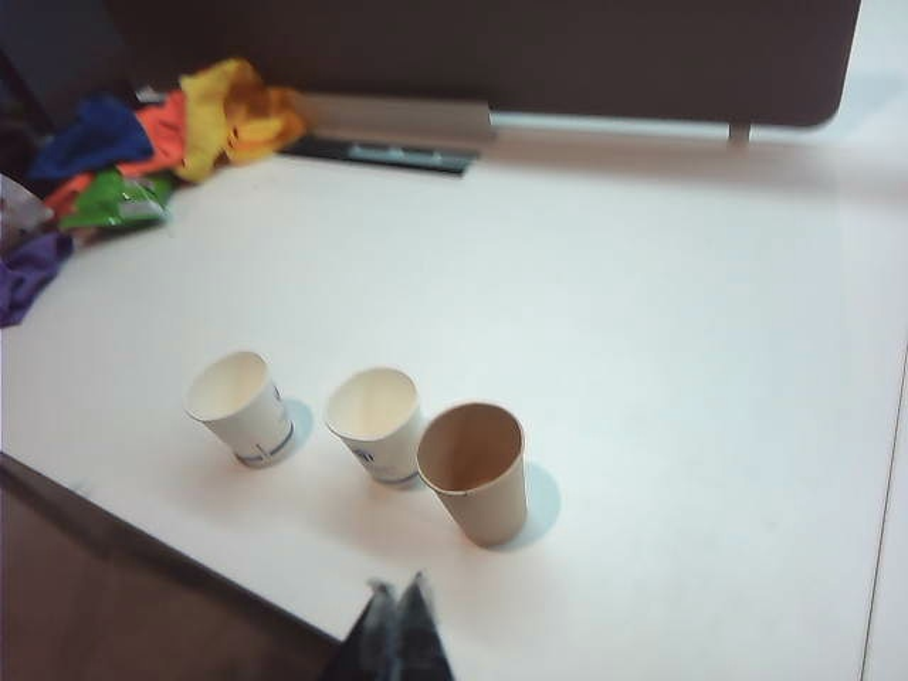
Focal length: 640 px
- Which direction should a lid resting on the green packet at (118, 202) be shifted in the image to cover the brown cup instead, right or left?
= right
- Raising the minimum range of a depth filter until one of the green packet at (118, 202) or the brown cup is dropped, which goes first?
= the brown cup
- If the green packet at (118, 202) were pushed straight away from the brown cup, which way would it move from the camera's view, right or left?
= left
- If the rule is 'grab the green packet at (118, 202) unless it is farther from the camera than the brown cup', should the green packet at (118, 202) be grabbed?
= no
